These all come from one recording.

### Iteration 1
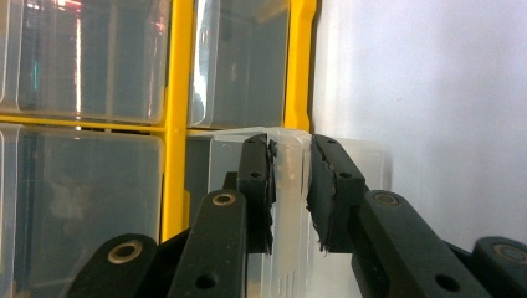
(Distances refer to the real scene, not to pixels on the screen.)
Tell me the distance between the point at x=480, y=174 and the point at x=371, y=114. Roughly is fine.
3in.
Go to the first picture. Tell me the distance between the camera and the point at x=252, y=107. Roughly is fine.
8in.
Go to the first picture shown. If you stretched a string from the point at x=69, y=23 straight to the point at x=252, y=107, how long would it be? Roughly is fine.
5in.

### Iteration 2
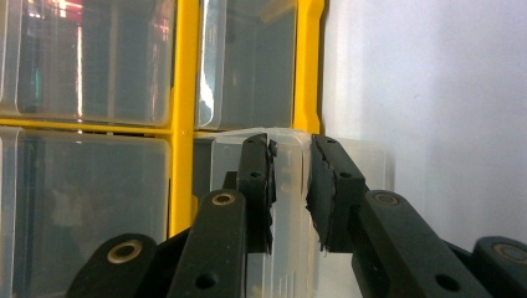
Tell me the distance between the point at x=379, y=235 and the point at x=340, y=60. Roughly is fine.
7in.
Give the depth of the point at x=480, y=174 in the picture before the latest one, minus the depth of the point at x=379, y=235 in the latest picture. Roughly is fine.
3in.

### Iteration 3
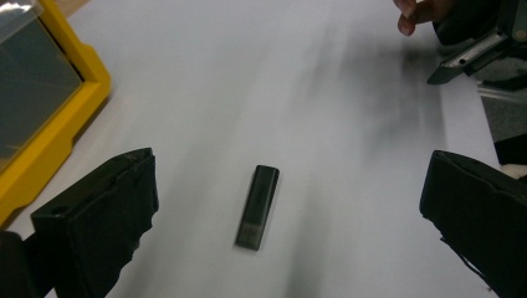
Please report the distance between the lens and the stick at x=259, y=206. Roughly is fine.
7in.

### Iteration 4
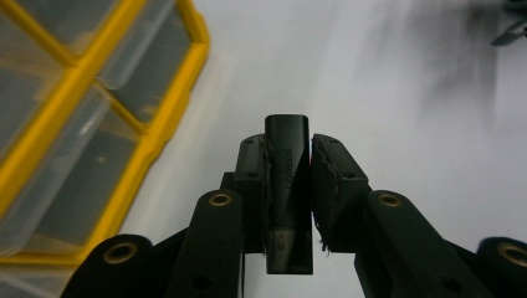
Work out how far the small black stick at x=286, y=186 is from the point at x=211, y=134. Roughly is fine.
8in.

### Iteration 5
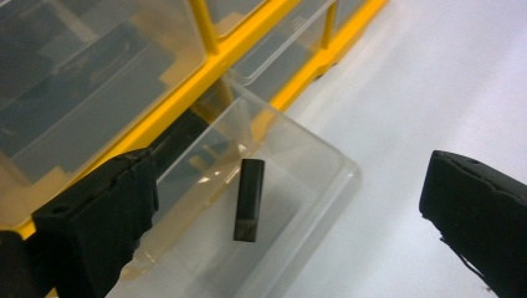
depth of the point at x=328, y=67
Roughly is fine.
10in.

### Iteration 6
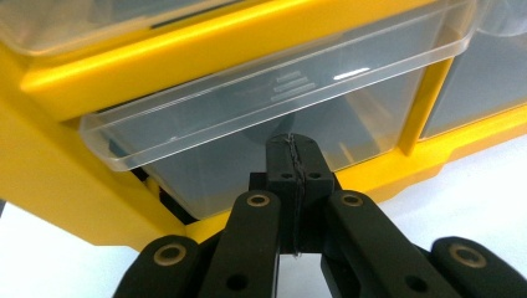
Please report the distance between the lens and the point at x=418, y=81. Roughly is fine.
4in.
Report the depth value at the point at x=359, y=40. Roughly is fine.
3in.
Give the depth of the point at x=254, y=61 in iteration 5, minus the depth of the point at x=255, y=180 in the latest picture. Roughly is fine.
3in.
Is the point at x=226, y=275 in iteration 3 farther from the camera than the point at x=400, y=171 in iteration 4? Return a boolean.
False
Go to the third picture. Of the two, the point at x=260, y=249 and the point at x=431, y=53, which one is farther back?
The point at x=431, y=53.
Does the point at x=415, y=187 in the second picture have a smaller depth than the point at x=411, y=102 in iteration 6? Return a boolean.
False
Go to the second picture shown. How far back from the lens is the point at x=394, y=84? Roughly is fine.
7in.
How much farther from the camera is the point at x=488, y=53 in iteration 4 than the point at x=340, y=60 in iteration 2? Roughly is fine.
3in.
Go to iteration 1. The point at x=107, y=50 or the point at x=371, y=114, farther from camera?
The point at x=371, y=114.
